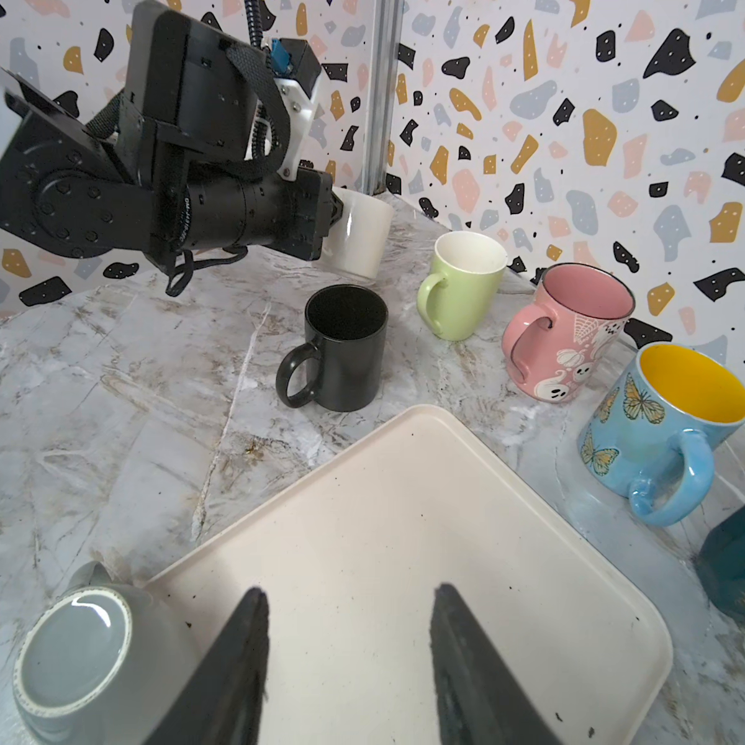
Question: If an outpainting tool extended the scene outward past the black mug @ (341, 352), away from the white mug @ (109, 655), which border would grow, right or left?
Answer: right

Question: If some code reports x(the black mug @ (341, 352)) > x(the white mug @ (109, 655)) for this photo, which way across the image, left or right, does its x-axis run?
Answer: right

